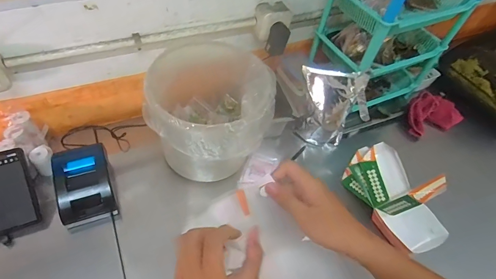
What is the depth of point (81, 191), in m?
0.66
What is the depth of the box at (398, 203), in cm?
73.5
